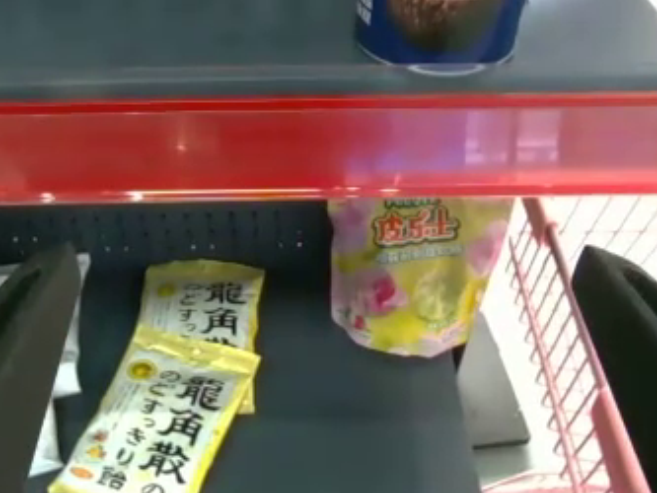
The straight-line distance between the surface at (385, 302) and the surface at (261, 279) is 154 millimeters.
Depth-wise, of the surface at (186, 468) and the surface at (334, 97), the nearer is the surface at (334, 97).
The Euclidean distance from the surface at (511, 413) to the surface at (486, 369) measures 98 millimeters.
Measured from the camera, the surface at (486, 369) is 1286 millimeters away.
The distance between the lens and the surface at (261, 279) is 735 millimeters.
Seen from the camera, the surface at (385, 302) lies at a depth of 663 millimeters.
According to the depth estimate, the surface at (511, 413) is 1228 millimeters from the camera.
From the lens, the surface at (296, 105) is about 248 millimeters away.
